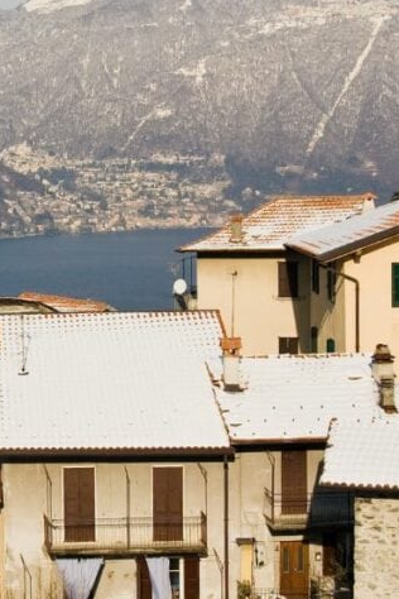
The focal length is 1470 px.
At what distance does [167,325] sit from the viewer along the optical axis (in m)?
40.3

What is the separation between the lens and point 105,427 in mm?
35547

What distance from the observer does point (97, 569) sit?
35133 millimetres

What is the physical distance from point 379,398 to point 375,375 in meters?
0.89

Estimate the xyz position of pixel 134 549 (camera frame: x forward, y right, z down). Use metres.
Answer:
(35.18, -1.55, 5.90)

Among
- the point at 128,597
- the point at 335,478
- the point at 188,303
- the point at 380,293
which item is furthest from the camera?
the point at 188,303

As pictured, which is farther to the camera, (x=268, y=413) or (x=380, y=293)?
(x=380, y=293)

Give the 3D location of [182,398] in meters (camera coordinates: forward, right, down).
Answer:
(36.90, -0.43, 2.47)

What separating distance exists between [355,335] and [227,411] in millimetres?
10034

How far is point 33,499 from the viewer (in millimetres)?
35085

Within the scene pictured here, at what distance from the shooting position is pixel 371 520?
3027 cm

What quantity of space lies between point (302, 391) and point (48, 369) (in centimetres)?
652

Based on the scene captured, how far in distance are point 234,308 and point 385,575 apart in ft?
77.8

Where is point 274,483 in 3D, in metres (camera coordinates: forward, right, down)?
(35.95, 1.82, 4.44)

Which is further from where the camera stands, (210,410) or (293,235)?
(293,235)

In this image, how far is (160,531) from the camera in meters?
35.4

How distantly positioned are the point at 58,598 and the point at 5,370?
608 cm

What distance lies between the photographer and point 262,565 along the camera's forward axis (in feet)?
118

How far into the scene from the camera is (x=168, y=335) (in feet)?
131

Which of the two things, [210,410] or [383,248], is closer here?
[210,410]

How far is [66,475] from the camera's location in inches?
1385

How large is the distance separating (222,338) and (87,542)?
729 cm

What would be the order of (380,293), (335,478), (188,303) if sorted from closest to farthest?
(335,478) → (380,293) → (188,303)
